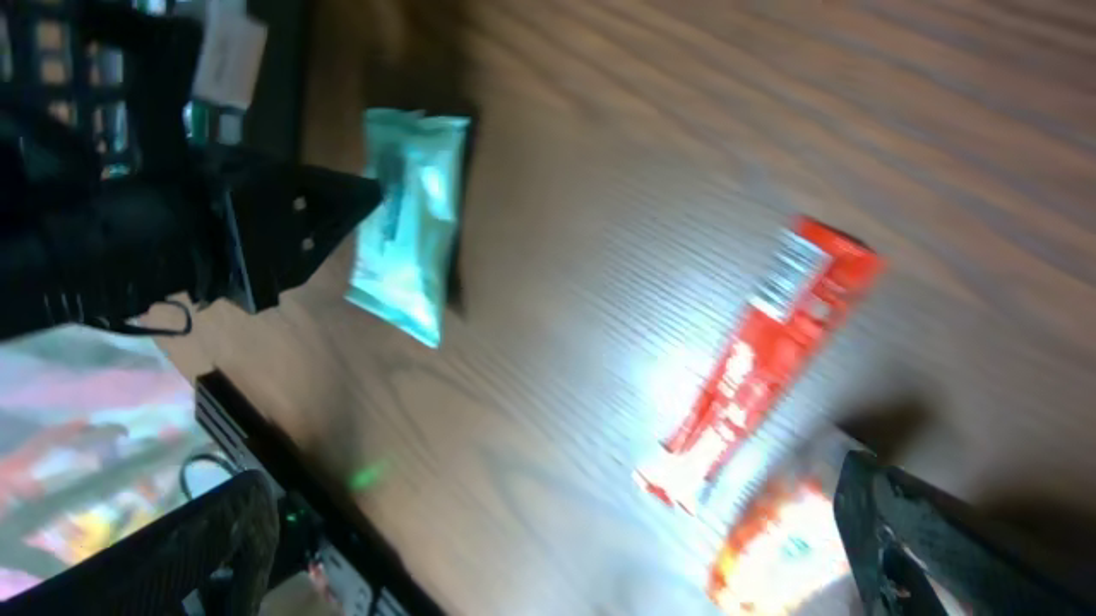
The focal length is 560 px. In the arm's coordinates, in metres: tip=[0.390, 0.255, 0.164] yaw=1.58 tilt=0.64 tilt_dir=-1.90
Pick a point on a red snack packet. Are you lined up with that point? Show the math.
Red snack packet: at (824, 272)
Where the gripper would land if lowered straight down: (779, 313)
Error right in the picture ≈ 0.015 m
Error up in the picture ≈ 0.020 m
Picture right, in the arm's axes = (cos(yaw), sin(yaw)) = (cos(1.58), sin(1.58)) = (-0.009, 1.000)
Picture up, in the arm's axes = (-sin(yaw), cos(yaw)) = (-1.000, -0.009)
Move = error right × picture right + error up × picture up = 0.015 × (-0.009, 1.000) + 0.020 × (-1.000, -0.009) = (-0.020, 0.015) m
Goal = tip + move = (0.390, 0.255) + (-0.020, 0.015) = (0.370, 0.270) m
Distance to move = √((-0.020)² + 0.015²) = 0.025 m
Lined up (within 0.02 m)? 0.025 ≥ 0.02, so no
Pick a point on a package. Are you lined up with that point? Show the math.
Package: at (413, 142)
Where the gripper would land if lowered straight down: (779, 313)
Error right in the picture ≈ -0.201 m
Error up in the picture ≈ 0.075 m
Picture right, in the arm's axes = (cos(yaw), sin(yaw)) = (cos(1.58), sin(1.58)) = (-0.009, 1.000)
Picture up, in the arm's axes = (-sin(yaw), cos(yaw)) = (-1.000, -0.009)
Move = error right × picture right + error up × picture up = -0.201 × (-0.009, 1.000) + 0.075 × (-1.000, -0.009) = (-0.073, -0.202) m
Goal = tip + move = (0.390, 0.255) + (-0.073, -0.202) = (0.317, 0.053) m
Distance to move = √((-0.073)² + (-0.202)²) = 0.215 m
Lined up (within 0.02 m)? 0.215 ≥ 0.02, so no
